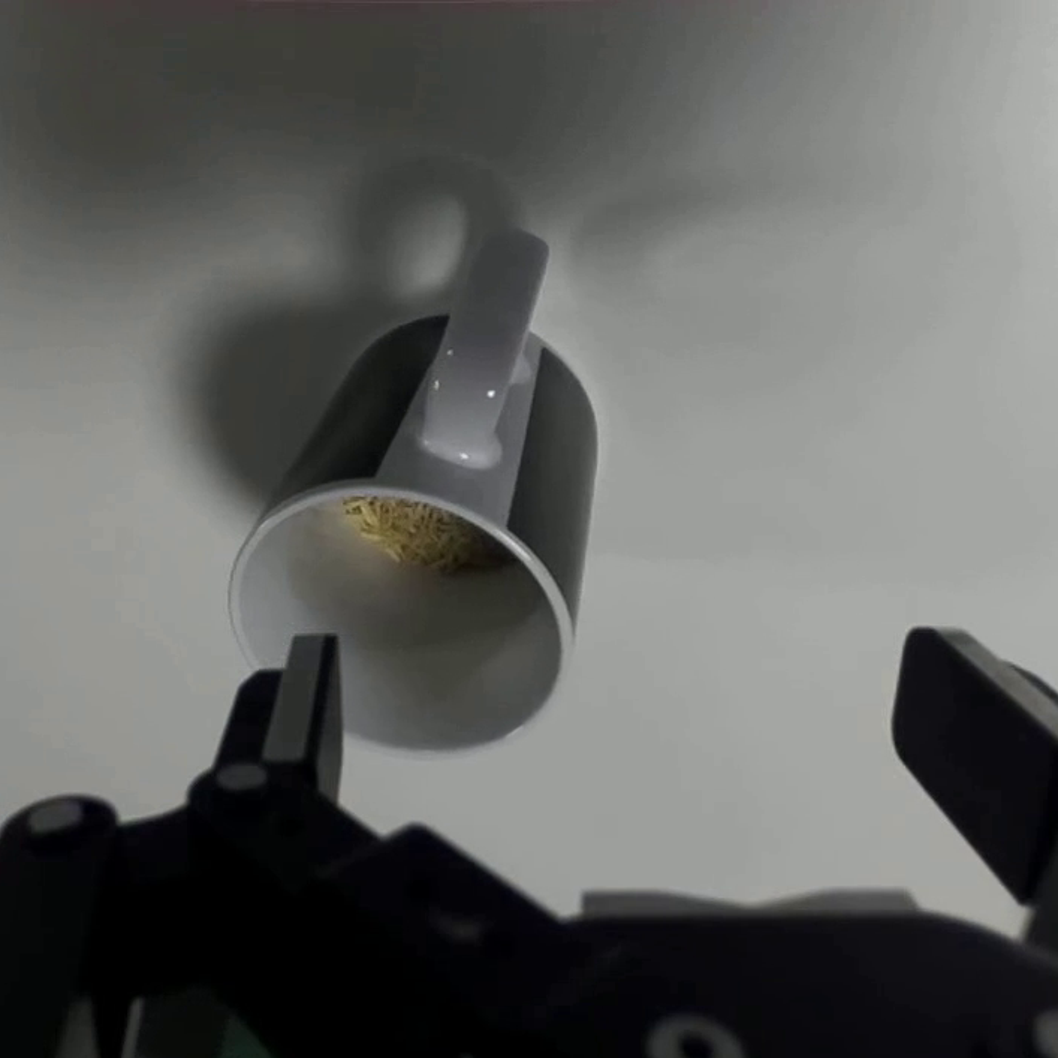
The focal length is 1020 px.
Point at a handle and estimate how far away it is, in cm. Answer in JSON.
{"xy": [476, 371], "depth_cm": 22.6}
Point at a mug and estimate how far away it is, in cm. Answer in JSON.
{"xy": [457, 431], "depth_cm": 23.5}
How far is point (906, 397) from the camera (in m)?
0.296
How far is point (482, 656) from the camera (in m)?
0.303
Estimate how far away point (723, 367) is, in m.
0.303
